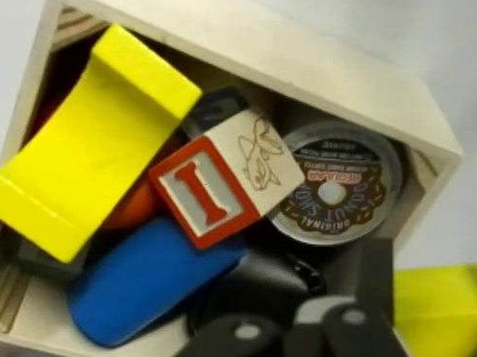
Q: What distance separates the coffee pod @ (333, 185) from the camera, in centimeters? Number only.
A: 24.3
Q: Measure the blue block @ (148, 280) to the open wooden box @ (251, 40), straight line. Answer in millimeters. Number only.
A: 87
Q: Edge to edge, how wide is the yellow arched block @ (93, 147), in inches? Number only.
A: 1.2
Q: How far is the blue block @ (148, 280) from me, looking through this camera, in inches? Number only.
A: 9.4
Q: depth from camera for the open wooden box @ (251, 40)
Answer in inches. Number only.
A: 8.6
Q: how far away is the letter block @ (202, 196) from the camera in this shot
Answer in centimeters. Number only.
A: 21.7
